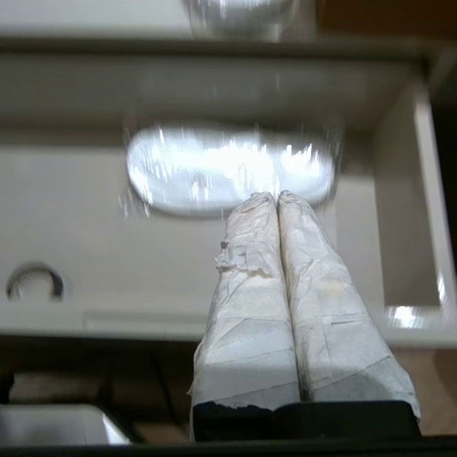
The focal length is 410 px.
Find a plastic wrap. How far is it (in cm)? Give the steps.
Location: (200, 165)
Edges: (127, 168), (336, 173)
Size in the image = √((336 - 127)² + (173 - 168)²) = 209 px
True size ≈ 27.5 cm
Distance from the camera = focal length × true size / size in the image = 410 × 27.5 / 209 = 53.9 cm
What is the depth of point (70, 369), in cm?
84.9
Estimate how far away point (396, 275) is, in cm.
49.0
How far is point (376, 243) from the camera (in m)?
0.55
